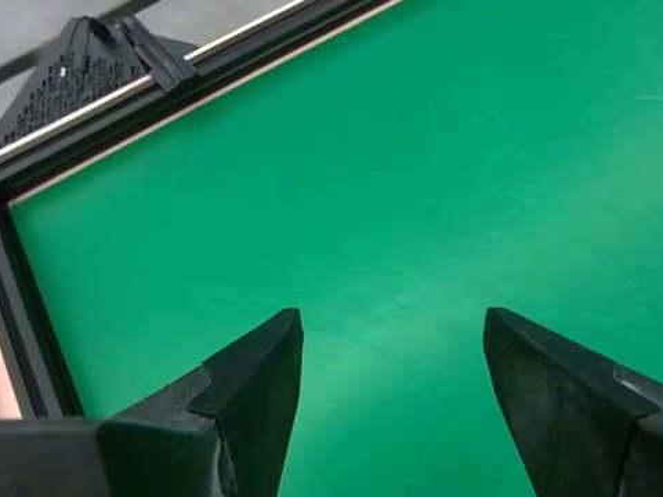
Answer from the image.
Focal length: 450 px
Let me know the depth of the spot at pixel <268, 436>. About 3.1 inches
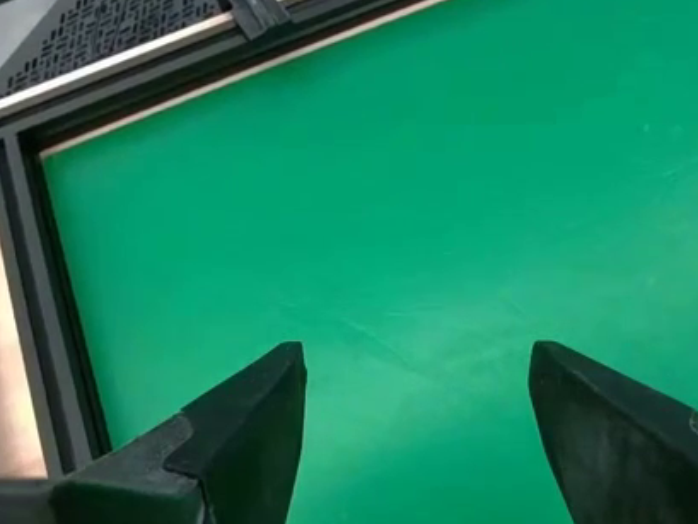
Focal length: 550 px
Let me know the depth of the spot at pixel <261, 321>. About 10.5 inches
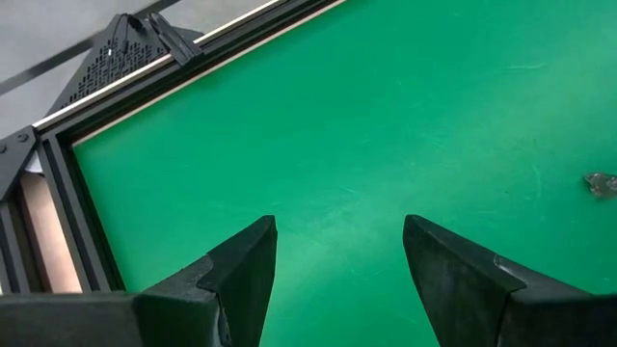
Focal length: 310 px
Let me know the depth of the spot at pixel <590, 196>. About 9.9 inches
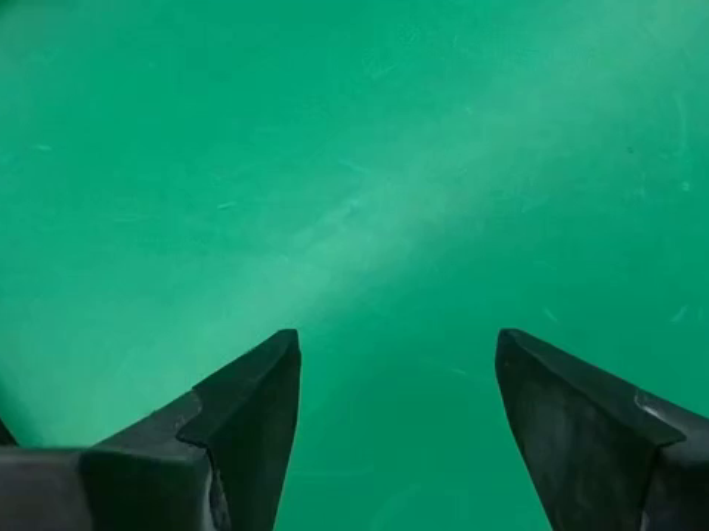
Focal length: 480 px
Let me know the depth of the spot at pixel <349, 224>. About 8.7 inches
